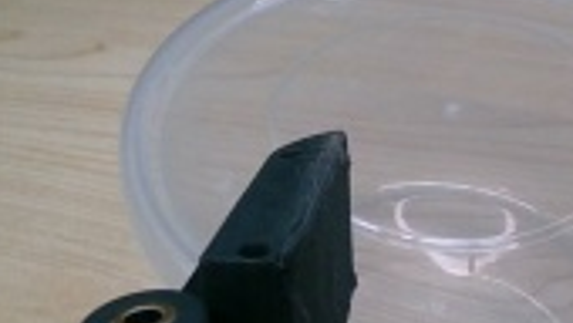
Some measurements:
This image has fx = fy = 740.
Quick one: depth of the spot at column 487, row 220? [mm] About 197 mm from the camera.
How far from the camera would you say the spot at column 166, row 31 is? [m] I'd say 0.286 m.
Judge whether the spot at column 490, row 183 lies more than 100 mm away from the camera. yes
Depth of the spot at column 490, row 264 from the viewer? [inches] Maybe 7.4 in.
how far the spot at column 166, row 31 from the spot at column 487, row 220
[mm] It's about 146 mm.
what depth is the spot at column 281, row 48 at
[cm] Looks like 17.0 cm.
